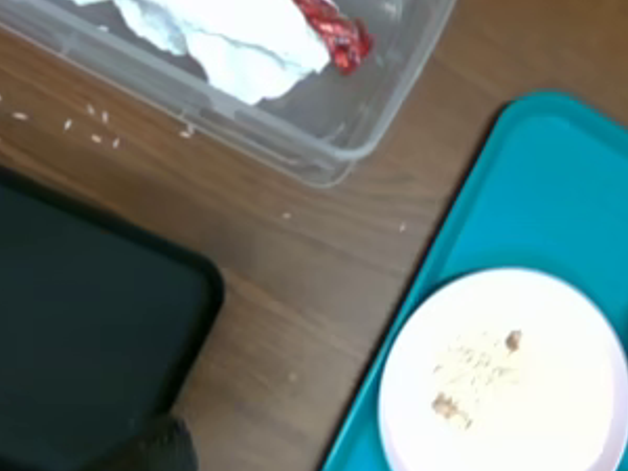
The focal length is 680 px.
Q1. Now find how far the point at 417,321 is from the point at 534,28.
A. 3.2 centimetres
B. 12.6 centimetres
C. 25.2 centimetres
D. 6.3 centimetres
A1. C. 25.2 centimetres

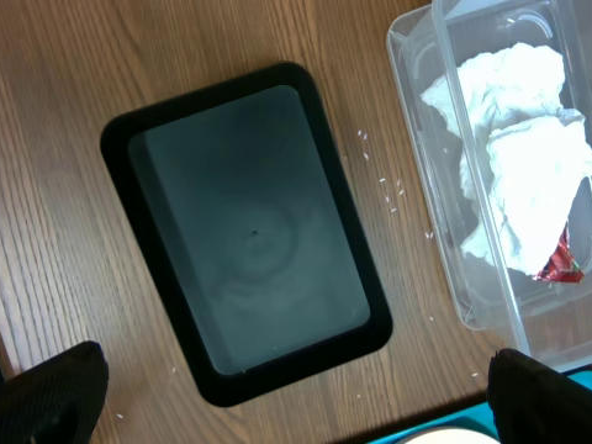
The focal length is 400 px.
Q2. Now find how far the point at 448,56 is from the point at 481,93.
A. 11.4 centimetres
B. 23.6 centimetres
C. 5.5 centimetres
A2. A. 11.4 centimetres

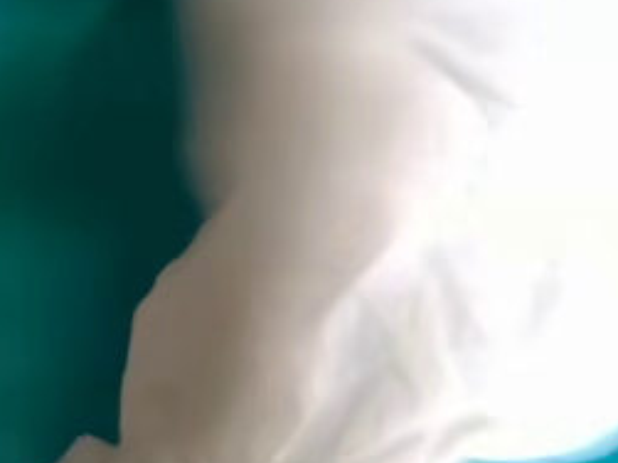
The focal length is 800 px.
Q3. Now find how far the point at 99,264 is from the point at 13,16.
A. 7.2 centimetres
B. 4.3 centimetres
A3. B. 4.3 centimetres

